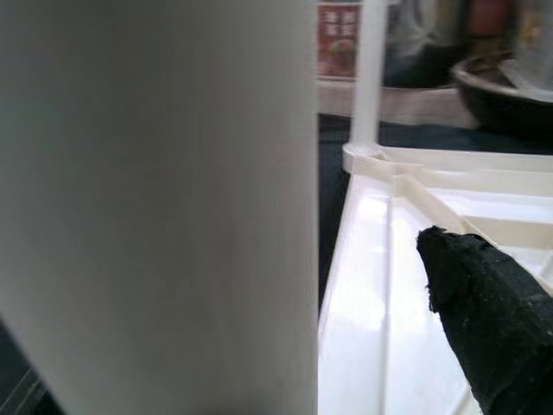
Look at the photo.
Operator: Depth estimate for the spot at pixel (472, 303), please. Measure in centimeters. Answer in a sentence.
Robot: The distance between the lens and the spot at pixel (472, 303) is 7.2 cm.
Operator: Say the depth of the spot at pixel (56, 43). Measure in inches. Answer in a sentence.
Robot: Along the camera's viewing axis, the spot at pixel (56, 43) is 1.5 in out.
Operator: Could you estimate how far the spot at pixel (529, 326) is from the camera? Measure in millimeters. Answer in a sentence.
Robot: The spot at pixel (529, 326) sits 63 mm from the camera.
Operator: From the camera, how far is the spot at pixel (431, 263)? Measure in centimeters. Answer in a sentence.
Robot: The z-distance from the camera to the spot at pixel (431, 263) is 9.2 cm.
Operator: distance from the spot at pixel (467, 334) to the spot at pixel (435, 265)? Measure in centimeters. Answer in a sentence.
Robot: A straight line from the spot at pixel (467, 334) to the spot at pixel (435, 265) would be 2.2 cm long.
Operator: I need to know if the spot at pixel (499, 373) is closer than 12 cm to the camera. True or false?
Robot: True
